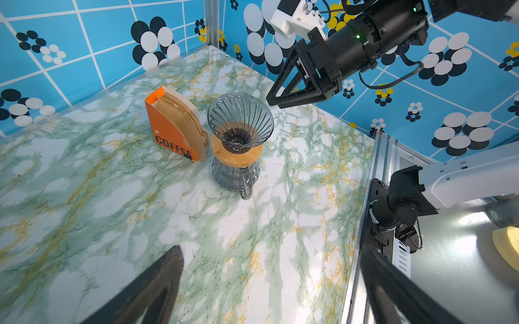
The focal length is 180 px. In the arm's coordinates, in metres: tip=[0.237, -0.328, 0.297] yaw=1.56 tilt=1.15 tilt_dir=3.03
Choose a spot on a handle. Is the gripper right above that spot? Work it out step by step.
Handle: pixel (246, 192)
Where the gripper would land: (232, 290)
Error right in the image ≈ 0.008 m
Error up in the image ≈ 0.160 m
Image right, in the arm's axes = (cos(yaw), sin(yaw)) = (cos(1.56), sin(1.56)) = (0.011, 1.000)
Image up, in the arm's axes = (-sin(yaw), cos(yaw)) = (-1.000, 0.011)
Move = error right × image right + error up × image up = 0.008 × (0.011, 1.000) + 0.160 × (-1.000, 0.011) = (-0.160, 0.010) m
Target = tip + move = (0.237, -0.328) + (-0.160, 0.010) = (0.077, -0.318) m
Length of the move = √((-0.160)² + 0.010²) = 0.160 m
Lined up (within 0.02 m)? 0.160 ≥ 0.02, so no
